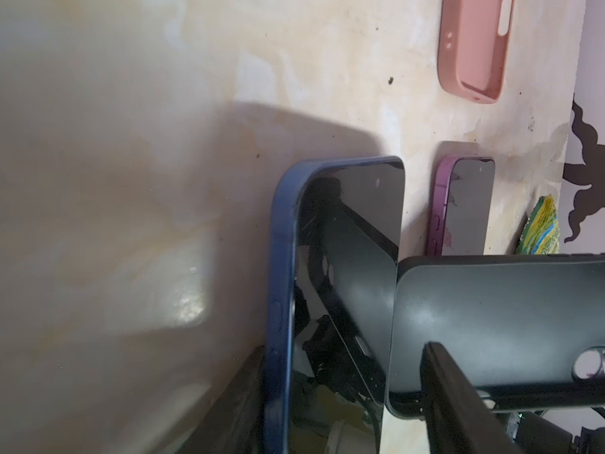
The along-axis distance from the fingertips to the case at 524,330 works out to 5.4 centimetres.
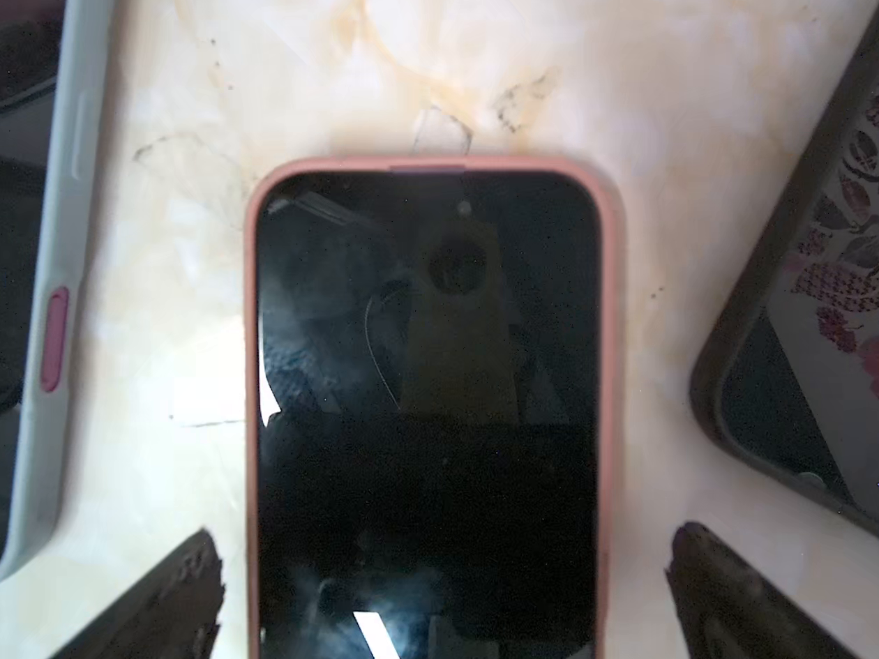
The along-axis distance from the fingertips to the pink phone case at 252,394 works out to 1.5 centimetres.
